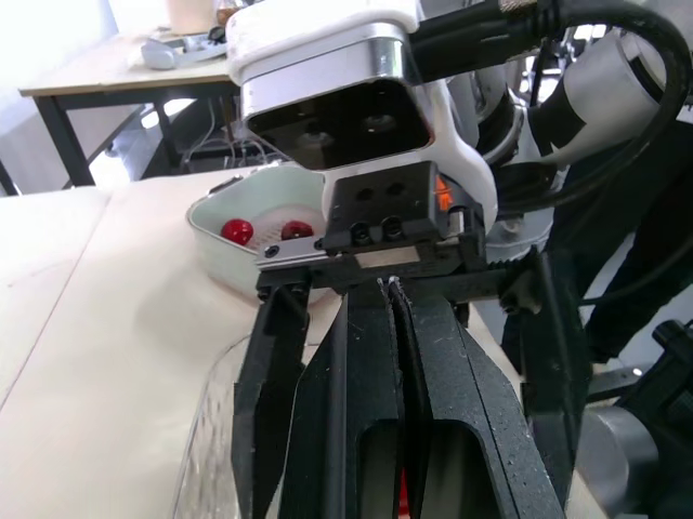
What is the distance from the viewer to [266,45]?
9.8cm

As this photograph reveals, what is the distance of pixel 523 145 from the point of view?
11.84 inches

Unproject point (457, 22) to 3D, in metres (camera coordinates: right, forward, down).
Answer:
(0.026, 0.099, -0.056)

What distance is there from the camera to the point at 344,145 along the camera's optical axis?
0.387 ft

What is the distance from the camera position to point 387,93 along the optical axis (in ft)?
0.310

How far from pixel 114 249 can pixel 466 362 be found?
51.5cm

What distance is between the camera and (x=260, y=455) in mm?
105

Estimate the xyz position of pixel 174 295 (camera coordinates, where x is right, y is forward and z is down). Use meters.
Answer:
(-0.169, 0.413, 0.037)

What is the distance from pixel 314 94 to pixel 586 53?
0.891 ft

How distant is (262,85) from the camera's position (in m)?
0.099

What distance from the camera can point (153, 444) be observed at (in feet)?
0.936

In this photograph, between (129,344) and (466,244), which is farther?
(129,344)

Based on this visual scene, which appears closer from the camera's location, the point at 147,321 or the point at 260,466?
the point at 260,466

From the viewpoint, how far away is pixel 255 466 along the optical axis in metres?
0.103

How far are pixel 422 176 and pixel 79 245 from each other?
0.505 meters

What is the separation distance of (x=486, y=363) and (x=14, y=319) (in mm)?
480

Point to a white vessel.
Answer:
(218, 228)

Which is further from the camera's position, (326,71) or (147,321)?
(147,321)
